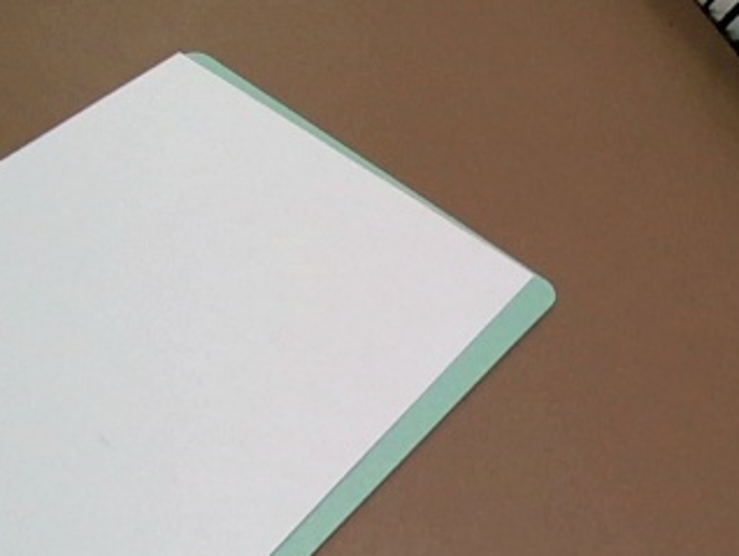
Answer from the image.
the surface at 31,70 to the surface at 217,238 dist (cm) = 13.8
range to the surface at 140,457 (cm) = 32.8
the surface at 484,550 observed depth (cm) = 30.9
farther from viewpoint the surface at 217,238 vs the surface at 382,94 = surface at 382,94
the surface at 31,70 camera depth (cm) = 46.0
distance from the surface at 140,457 to the surface at 10,50 (cm) = 23.7
